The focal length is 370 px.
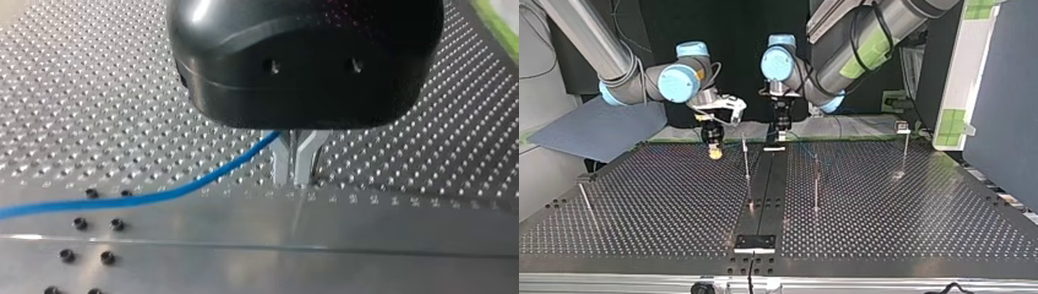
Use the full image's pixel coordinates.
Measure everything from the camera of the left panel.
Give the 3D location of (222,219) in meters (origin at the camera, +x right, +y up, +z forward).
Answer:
(-0.036, -0.053, 0.323)

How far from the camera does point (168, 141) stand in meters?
0.385

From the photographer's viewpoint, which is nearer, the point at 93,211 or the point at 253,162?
the point at 93,211

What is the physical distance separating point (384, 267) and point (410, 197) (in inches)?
3.40

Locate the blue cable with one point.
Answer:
[152,195]

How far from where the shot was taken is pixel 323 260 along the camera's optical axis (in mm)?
304

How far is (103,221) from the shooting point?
0.312 meters

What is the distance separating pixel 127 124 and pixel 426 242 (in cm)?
31.5

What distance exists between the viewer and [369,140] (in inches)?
16.23

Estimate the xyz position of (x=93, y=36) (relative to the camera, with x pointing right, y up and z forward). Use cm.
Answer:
(-23.5, 16.9, 51.5)

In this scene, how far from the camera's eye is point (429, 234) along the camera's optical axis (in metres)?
0.332

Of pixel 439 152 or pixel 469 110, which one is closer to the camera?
pixel 439 152

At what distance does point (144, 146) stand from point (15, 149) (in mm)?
120

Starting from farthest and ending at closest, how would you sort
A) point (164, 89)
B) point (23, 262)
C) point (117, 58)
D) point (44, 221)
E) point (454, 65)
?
point (454, 65) > point (117, 58) > point (164, 89) > point (44, 221) > point (23, 262)

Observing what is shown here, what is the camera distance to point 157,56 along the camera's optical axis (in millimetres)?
491

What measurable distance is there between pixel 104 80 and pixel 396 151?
0.349m

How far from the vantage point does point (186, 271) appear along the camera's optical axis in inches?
11.34

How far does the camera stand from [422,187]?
36.9cm
